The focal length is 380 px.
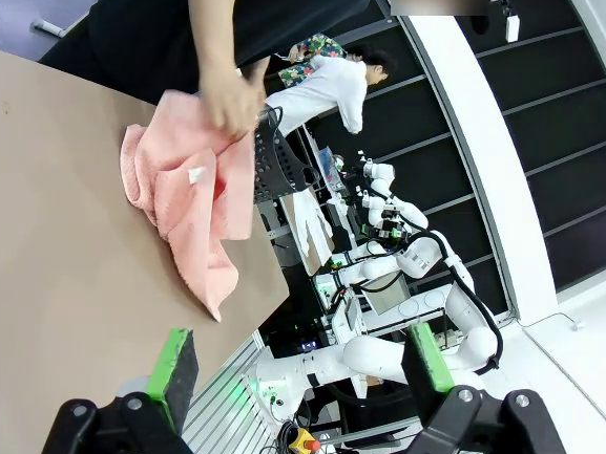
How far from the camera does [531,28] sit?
3.33 metres

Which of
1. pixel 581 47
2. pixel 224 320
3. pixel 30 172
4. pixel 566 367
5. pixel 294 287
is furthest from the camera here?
pixel 581 47

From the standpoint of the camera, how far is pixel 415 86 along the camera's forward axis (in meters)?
3.94

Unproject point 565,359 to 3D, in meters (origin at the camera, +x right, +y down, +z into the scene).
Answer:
(2.439, 1.224, 2.800)

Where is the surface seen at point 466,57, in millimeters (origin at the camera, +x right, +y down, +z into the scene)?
(1763, -1834, 3570)

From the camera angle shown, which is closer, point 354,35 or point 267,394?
point 267,394

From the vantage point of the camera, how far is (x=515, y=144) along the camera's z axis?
361.8 centimetres

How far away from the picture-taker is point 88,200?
1.683ft

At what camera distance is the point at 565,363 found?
2.75 meters

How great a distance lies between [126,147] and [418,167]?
12.730 ft

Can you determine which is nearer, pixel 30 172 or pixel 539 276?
pixel 30 172

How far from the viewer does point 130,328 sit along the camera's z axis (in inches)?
19.99

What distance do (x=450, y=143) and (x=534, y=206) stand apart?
1.19 m

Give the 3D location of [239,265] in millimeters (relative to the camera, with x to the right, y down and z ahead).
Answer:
(-162, 100, 969)

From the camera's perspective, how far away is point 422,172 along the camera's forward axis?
4134mm

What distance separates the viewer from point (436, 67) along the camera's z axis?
366.7cm

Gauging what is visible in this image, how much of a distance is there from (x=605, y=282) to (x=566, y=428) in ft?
7.92

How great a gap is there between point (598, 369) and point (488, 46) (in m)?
3.39

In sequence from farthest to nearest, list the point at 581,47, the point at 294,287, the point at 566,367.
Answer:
the point at 581,47 > the point at 566,367 > the point at 294,287

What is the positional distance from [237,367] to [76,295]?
0.69m

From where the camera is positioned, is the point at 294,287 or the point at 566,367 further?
the point at 566,367

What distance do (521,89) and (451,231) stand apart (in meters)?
1.82

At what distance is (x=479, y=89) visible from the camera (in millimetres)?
3603
